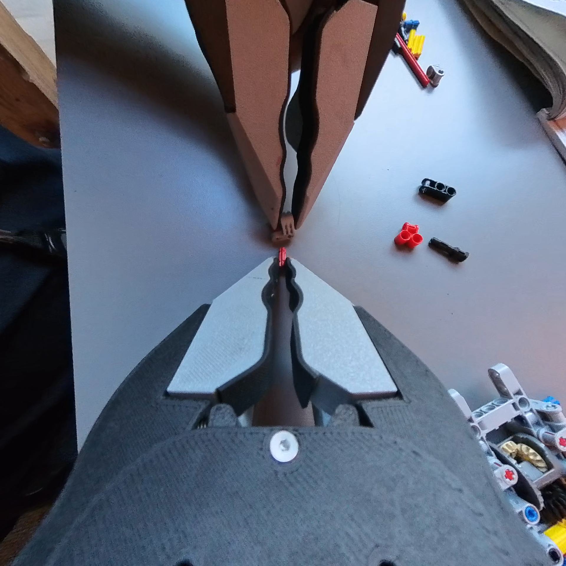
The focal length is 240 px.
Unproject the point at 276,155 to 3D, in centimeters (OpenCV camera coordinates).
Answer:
(-0.3, -6.3, 11.8)

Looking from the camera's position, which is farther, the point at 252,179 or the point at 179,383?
the point at 252,179

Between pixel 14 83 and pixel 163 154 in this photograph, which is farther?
pixel 14 83

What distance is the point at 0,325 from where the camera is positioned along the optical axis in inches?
5.88

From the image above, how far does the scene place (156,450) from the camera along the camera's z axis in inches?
1.93

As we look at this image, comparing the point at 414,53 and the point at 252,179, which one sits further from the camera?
the point at 414,53

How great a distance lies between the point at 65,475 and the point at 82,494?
283 mm

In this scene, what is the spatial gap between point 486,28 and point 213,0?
0.274 meters

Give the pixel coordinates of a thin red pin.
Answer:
[281,256]

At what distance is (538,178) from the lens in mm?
180

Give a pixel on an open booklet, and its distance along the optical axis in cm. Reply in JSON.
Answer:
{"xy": [526, 45], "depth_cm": 19.2}

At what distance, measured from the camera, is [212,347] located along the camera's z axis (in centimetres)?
7.7

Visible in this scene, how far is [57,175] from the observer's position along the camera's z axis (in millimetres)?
203

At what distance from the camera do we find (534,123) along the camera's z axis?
0.633 feet

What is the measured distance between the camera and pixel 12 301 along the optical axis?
0.506 ft

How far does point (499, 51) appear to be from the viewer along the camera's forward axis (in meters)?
0.211

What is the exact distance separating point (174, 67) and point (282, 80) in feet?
0.491

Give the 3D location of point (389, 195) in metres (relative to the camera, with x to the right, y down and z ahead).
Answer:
(0.077, -0.063, 0.171)
